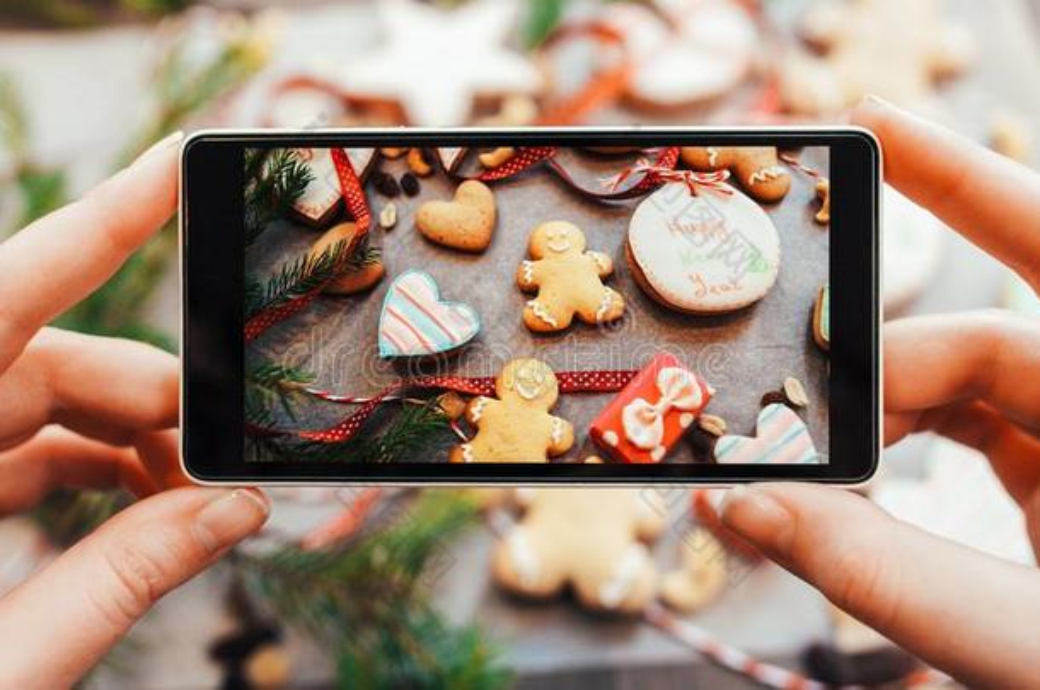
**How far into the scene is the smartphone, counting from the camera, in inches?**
11

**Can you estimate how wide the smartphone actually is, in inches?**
3

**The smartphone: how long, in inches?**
6

